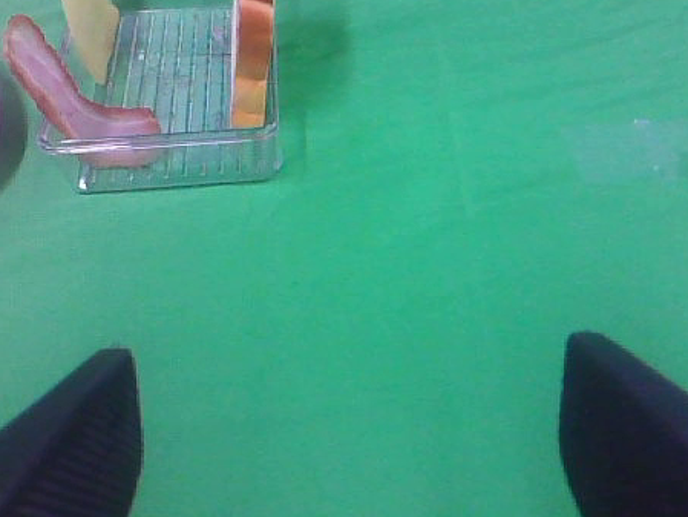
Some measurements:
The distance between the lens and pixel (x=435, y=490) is 35.4 centimetres.
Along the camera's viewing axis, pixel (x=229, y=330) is 40.1 centimetres out.
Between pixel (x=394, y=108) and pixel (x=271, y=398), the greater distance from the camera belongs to pixel (x=394, y=108).
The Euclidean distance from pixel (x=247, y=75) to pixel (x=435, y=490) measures 24.5 centimetres.
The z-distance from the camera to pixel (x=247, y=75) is 43.7 centimetres.
